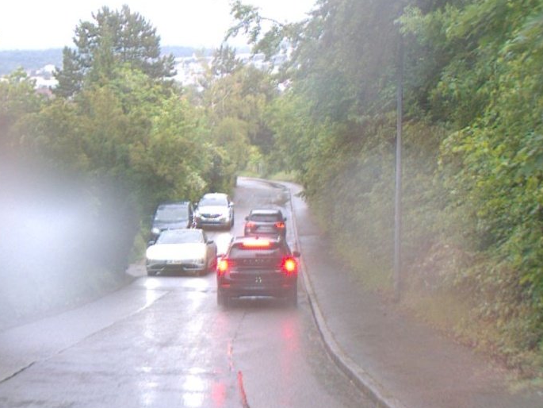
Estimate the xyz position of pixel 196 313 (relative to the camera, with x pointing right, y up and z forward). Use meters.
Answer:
(-1.40, -1.94, 23.87)

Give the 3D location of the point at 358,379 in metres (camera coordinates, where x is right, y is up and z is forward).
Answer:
(0.94, -1.81, 13.96)

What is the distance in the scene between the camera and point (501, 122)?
15.5 metres

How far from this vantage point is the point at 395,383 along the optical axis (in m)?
12.4

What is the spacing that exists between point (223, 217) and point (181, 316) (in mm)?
41999

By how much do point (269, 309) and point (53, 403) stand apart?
1452 cm

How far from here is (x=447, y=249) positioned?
21.5 metres

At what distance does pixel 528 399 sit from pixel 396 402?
1.15 metres

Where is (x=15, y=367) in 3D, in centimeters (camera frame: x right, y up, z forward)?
(-275, -168, 1356)

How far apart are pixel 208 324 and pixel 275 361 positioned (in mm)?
5762

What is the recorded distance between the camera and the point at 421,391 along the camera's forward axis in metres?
11.5

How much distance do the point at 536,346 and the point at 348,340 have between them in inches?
168

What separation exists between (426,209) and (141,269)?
18.3 metres

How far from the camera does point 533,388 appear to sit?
449 inches

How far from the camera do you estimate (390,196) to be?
30081 millimetres

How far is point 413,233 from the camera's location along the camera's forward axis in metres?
25.4

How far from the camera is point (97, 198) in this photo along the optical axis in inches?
1209

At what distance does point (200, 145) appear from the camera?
72.4 m
